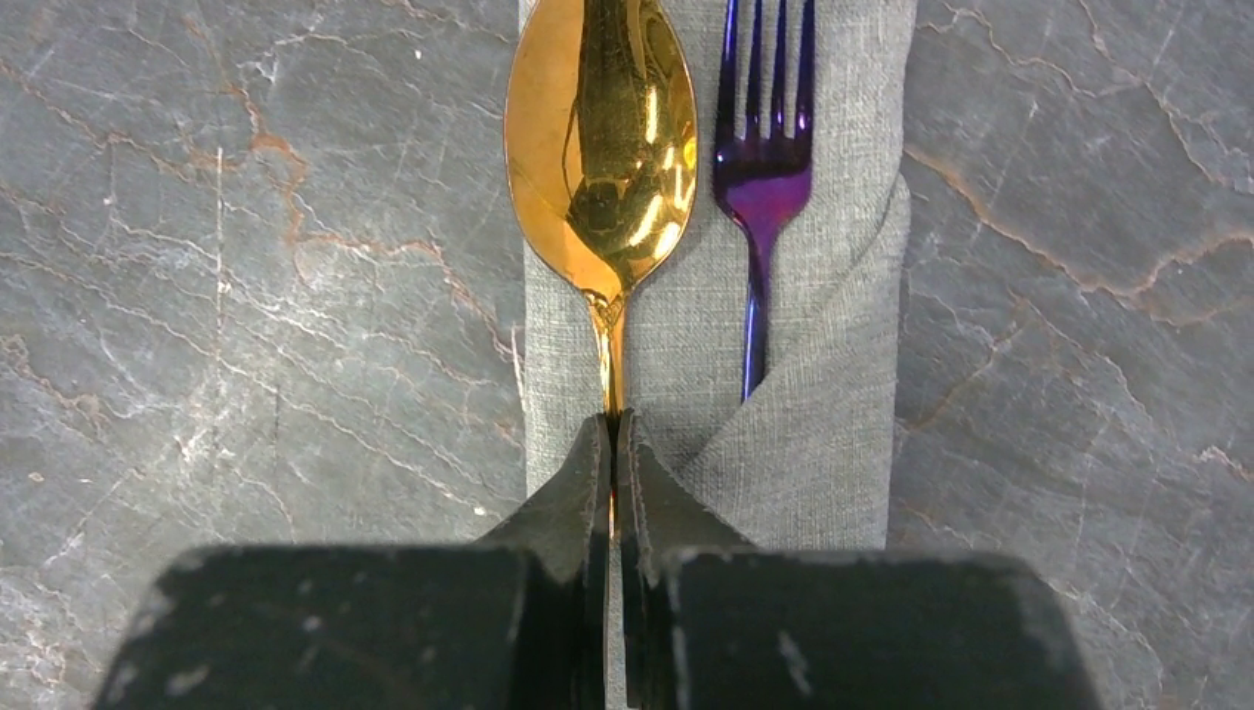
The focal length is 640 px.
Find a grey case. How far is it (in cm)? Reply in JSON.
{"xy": [828, 429], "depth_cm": 16.9}
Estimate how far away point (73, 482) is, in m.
0.165
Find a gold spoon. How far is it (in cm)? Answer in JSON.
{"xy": [601, 141], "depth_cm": 13.7}
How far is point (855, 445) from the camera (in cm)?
17.1
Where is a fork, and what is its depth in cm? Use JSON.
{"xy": [762, 163], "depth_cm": 16.2}
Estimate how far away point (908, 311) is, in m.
0.175
